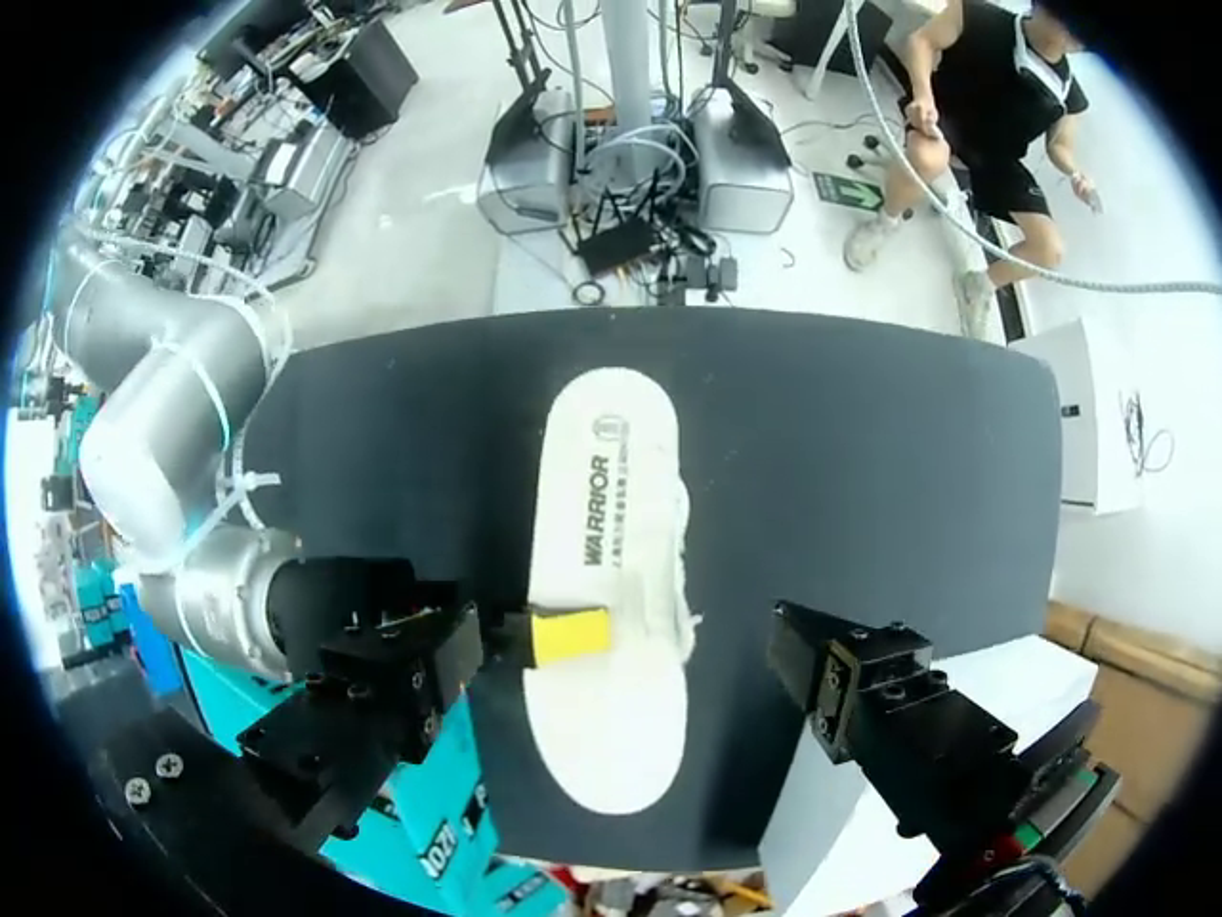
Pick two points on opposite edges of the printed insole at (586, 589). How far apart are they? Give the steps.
Physical size ≈ 7.5 cm
Edges: (529, 586), (683, 596)
Apparent size = √((683 - 529)² + (596 - 586)²) = 154 px
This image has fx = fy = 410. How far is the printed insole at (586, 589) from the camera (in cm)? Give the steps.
Depth = focal length · physical size / apparent size = 410 · 7.5 / 154 = 20.0 cm
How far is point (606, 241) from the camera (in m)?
0.949
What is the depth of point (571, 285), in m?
0.990
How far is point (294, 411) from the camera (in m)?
0.364
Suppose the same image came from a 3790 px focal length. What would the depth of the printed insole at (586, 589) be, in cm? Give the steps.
Depth = focal length · physical size / apparent size = 3790 · 7.5 / 154 = 184.6 cm
